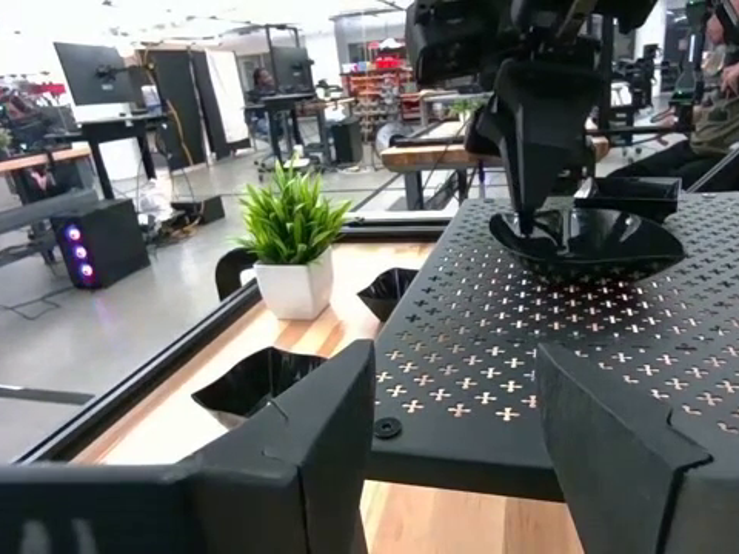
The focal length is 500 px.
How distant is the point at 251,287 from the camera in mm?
666

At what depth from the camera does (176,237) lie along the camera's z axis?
4618 mm

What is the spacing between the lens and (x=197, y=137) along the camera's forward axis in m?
4.775

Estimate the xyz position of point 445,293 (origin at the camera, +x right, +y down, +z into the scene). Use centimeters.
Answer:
(4.2, 0.9, 27.1)

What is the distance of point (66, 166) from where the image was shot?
3795 millimetres

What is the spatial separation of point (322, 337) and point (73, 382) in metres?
2.400

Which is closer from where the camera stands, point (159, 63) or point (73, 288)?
point (73, 288)

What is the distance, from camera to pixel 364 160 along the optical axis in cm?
491.5

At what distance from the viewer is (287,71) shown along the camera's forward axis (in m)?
4.775

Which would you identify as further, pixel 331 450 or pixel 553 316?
pixel 553 316

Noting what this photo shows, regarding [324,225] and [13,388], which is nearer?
[324,225]

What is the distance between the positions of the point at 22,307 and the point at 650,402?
4183mm

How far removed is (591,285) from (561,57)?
0.132 metres

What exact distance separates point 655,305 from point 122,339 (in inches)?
119.85

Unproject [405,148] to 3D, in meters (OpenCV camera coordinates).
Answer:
(0.151, -0.521, 2.021)

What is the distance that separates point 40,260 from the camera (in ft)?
14.144

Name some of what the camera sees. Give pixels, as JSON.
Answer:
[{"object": "wavy-rimmed bowl-like plate", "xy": [599, 243]}]

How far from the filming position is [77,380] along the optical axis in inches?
98.33
